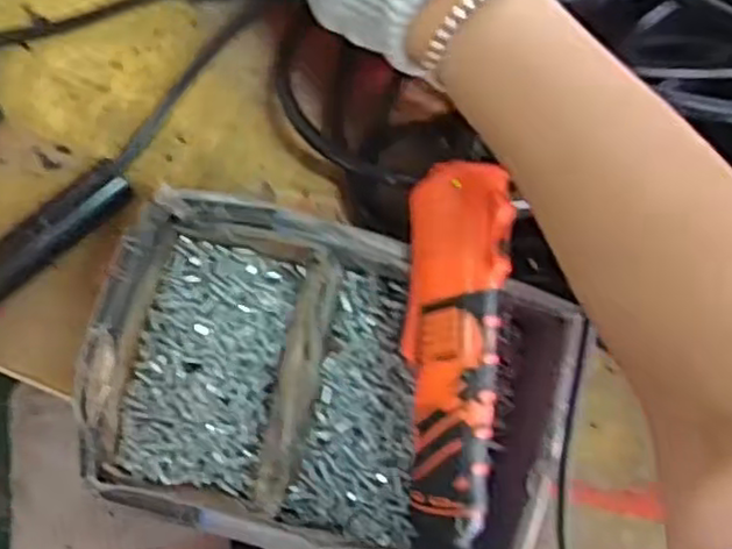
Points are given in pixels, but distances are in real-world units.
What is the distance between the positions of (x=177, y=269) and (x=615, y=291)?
234mm

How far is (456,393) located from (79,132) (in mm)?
263

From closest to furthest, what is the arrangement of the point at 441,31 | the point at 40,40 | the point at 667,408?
the point at 667,408, the point at 441,31, the point at 40,40

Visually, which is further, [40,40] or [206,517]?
[40,40]

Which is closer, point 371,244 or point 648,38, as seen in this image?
point 371,244

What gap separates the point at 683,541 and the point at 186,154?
32.9cm

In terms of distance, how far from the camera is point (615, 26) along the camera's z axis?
0.49m

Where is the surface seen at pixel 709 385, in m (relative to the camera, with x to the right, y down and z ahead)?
(0.118, 0.041, 0.295)

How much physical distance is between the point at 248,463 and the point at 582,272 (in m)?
0.21

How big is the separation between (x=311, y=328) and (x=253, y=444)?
7.5cm

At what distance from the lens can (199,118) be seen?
46.7cm

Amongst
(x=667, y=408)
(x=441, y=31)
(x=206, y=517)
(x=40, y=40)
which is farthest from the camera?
(x=40, y=40)

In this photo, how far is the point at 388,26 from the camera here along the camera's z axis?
36.1 centimetres

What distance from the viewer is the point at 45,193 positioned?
1.462 feet

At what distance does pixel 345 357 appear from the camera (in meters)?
0.47

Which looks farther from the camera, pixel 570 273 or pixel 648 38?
pixel 648 38

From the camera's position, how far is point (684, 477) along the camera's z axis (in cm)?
30.2

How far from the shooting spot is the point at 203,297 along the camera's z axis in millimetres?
439

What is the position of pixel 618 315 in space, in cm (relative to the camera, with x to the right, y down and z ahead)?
(9.5, 1.8, 32.3)

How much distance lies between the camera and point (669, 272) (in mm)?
307

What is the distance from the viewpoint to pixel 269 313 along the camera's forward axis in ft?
1.46

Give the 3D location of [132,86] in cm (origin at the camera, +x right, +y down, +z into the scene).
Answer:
(-14.3, -11.2, 46.8)
